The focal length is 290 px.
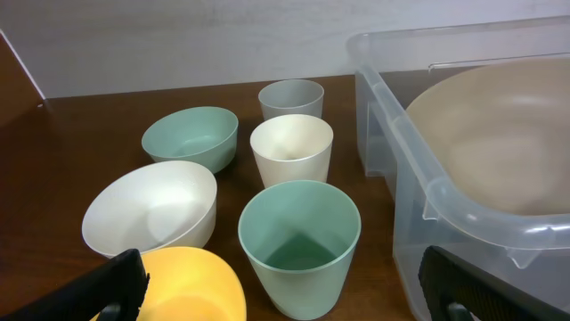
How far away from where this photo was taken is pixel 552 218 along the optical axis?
4.18 inches

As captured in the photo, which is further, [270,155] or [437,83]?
[437,83]

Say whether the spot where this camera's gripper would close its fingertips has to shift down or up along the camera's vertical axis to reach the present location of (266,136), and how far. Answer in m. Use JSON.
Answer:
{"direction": "up", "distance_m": 0.058}

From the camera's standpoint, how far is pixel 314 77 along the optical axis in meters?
0.59

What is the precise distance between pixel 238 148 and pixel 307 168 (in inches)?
7.28

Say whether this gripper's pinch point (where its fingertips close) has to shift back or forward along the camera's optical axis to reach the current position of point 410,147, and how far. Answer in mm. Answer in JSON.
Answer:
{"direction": "forward", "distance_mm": 65}

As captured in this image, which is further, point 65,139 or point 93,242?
point 65,139

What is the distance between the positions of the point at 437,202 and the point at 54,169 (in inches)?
19.06

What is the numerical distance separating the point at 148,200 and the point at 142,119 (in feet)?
0.83

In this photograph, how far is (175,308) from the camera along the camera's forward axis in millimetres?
227

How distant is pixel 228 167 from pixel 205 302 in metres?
0.18

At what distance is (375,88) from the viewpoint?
0.688 ft

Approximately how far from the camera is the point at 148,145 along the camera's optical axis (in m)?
0.35

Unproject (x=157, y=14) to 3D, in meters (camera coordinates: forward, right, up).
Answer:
(0.525, -0.236, 0.268)

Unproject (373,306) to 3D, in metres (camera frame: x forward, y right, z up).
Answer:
(0.218, 0.066, -0.110)

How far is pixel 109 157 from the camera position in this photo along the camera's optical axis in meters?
0.42

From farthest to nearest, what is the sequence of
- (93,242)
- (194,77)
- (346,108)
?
(194,77), (346,108), (93,242)

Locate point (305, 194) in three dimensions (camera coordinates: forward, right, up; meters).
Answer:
(0.219, 0.015, -0.025)

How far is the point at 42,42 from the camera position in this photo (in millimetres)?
559

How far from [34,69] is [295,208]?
0.68 m

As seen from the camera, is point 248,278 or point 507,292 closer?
point 507,292

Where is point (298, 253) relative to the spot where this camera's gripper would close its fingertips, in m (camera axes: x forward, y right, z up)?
(0.155, 0.012, -0.046)

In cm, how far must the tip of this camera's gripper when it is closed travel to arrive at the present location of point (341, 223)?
12.4

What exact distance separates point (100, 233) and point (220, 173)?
5.73 inches

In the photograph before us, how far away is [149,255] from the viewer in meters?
0.21

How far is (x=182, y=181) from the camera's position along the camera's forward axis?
31.8 cm

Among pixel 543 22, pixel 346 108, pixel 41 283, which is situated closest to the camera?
pixel 41 283
